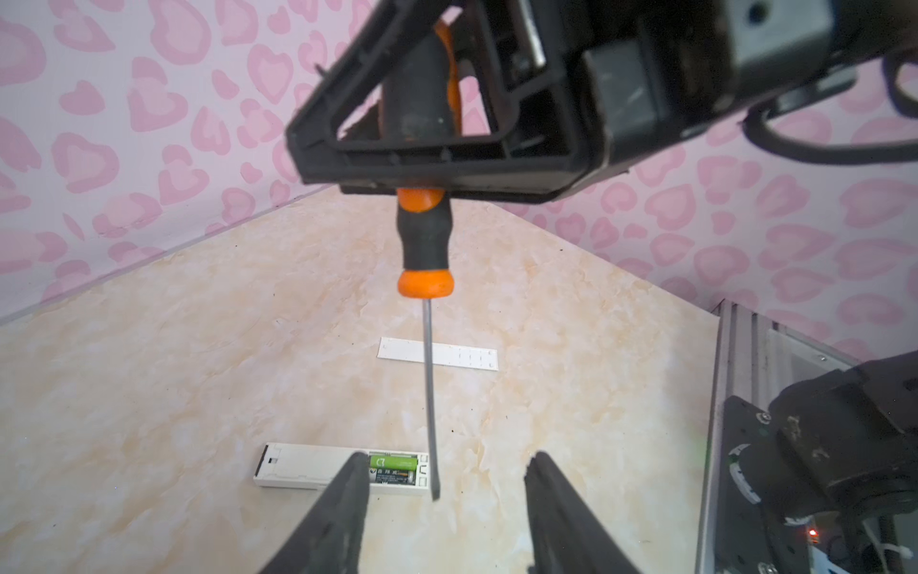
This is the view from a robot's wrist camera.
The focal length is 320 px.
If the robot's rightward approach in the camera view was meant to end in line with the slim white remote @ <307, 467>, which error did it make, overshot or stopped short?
Overshot
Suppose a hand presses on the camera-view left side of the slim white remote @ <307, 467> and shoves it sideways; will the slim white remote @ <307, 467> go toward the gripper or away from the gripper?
Toward the gripper
